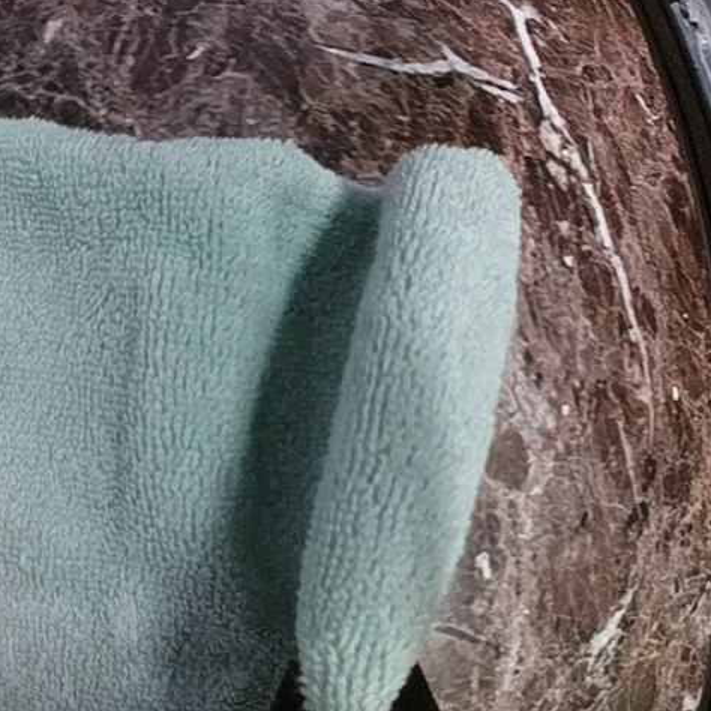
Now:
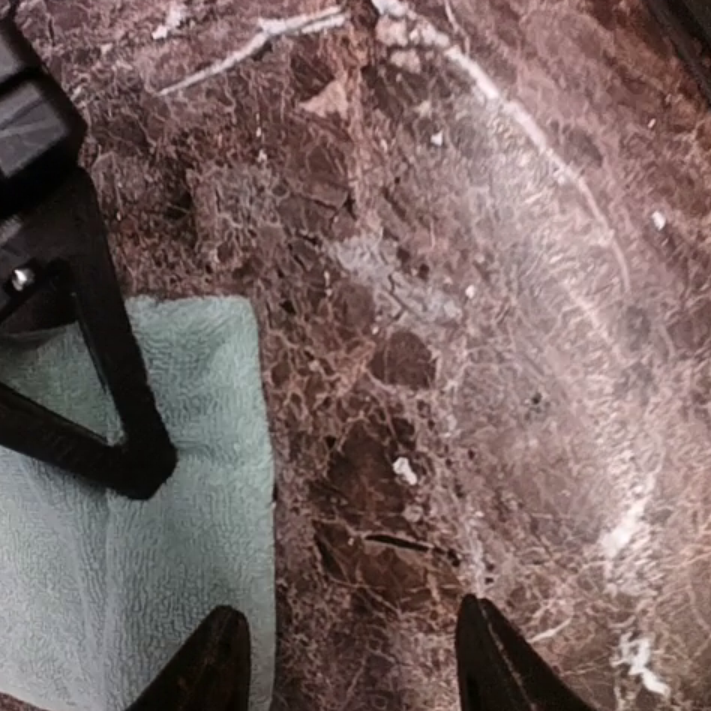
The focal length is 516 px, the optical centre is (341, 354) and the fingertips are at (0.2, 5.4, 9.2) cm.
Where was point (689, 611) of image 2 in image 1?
[624, 701]
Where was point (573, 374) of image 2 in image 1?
[609, 501]
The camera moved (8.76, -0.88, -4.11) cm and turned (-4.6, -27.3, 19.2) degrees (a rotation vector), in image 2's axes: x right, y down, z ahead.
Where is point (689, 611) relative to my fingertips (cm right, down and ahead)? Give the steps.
Same point in image 1: (624, 701)
Lens distortion: too large to triangulate
Estimated depth: about 11.7 cm
Right of the camera: about 10.5 cm
Down from the camera: about 7.7 cm
Offset = (right, down, depth) - fingertips = (10.5, 7.7, 11.7) - (0.2, 5.4, 9.2) = (10.3, 2.3, 2.5) cm
Between the fingers? no
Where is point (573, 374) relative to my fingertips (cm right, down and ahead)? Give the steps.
Same point in image 1: (609, 501)
Lens distortion: too large to triangulate
Estimated depth: about 13.0 cm
Right of the camera: about 6.3 cm
Down from the camera: about 0.5 cm
Offset = (right, down, depth) - fingertips = (6.3, 0.5, 13.0) - (0.2, 5.4, 9.2) = (6.1, -4.9, 3.8) cm
Between the fingers? no
